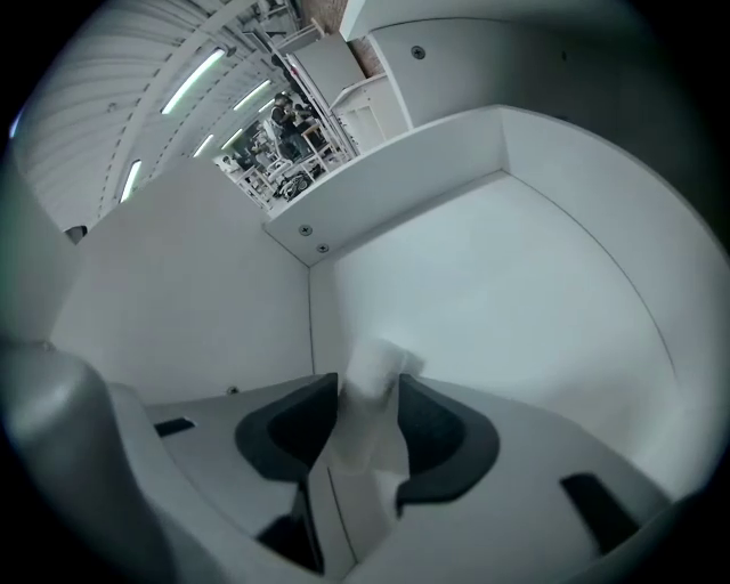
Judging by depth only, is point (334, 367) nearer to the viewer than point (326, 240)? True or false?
True.
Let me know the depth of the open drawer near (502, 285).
Approximately 10.2 cm.
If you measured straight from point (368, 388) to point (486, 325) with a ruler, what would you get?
Approximately 8.5 cm.
